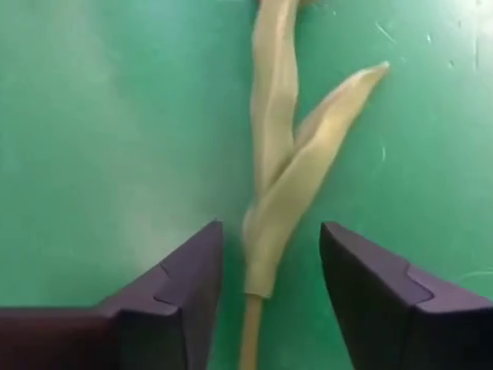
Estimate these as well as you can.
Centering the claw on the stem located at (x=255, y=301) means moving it 8 millimetres to the left and 19 millimetres down.
